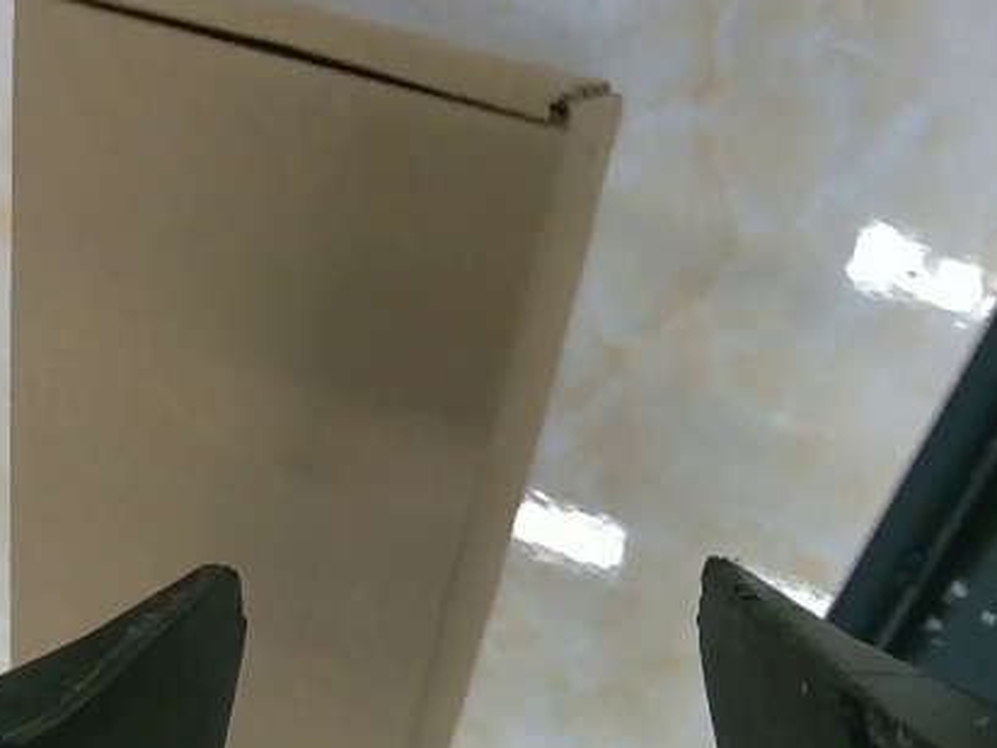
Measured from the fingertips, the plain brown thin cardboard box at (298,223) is 2.5 inches away.
